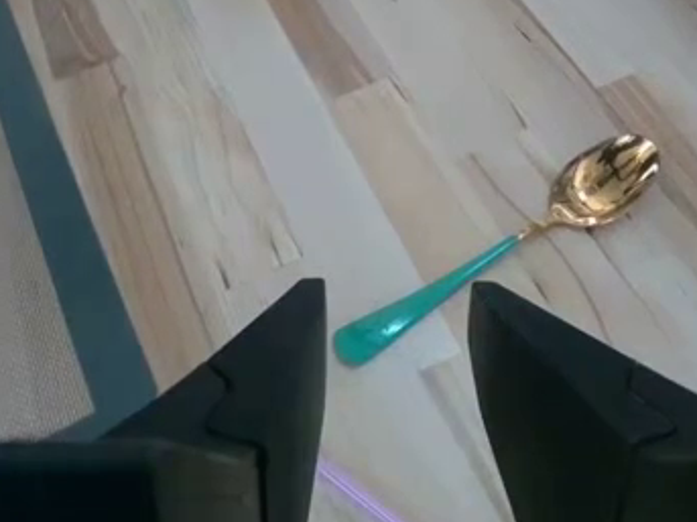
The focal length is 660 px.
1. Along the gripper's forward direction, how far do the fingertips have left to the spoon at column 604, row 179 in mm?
186
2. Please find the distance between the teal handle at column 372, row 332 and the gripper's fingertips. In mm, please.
172
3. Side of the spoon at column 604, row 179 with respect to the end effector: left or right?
right
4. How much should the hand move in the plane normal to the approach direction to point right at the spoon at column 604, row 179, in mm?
right 111 and down 43
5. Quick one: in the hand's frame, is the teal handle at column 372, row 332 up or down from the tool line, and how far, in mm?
down 96
